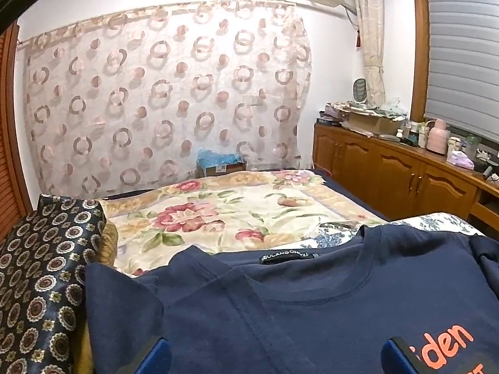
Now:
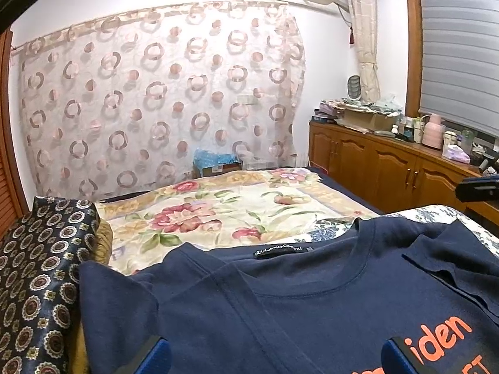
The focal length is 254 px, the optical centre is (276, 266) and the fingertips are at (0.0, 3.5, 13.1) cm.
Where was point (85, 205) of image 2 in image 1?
[91, 205]
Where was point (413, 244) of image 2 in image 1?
[417, 252]
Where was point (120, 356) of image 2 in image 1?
[124, 358]
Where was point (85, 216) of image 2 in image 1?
[91, 217]
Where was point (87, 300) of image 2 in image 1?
[94, 302]
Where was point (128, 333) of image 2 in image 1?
[134, 336]
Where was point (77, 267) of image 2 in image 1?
[83, 268]
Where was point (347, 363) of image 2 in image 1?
[351, 369]
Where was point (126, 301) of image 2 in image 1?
[132, 304]
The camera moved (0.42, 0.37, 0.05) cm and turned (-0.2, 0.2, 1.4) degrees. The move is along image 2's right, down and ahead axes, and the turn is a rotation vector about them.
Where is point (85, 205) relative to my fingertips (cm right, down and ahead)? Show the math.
In image 1: (91, 205)
Lens distortion: too large to triangulate
Depth: about 18.0 cm
Right of the camera: about -17.7 cm
Down from the camera: about -5.7 cm
From the fingertips = (right, down, depth) - fingertips = (-17.7, -5.7, 18.0) - (0.0, 3.5, 13.1) = (-17.7, -9.2, 4.9) cm
If I closed now, would that point be between the fingertips? no
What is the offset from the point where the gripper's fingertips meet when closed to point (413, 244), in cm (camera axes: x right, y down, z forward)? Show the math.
In image 1: (417, 252)
Lens distortion: too large to triangulate
Depth: about 26.7 cm
Right of the camera: about 16.0 cm
Down from the camera: about -2.7 cm
From the fingertips = (right, down, depth) - fingertips = (16.0, -2.7, 26.7) - (0.0, 3.5, 13.1) = (16.0, -6.2, 13.6) cm
If I closed now, would that point be between the fingertips? no
